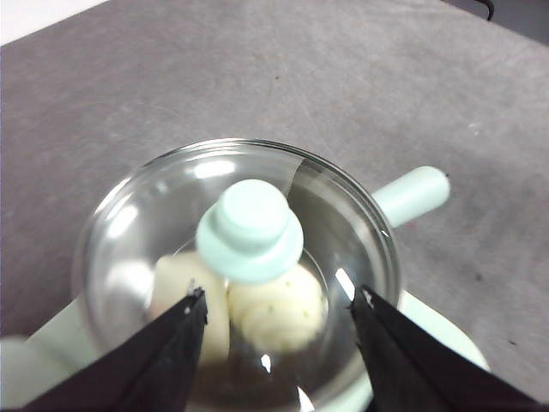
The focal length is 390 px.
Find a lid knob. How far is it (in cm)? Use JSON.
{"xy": [249, 233], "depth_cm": 15.7}
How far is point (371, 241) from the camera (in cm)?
23.1
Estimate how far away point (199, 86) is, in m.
0.486
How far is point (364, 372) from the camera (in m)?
0.174
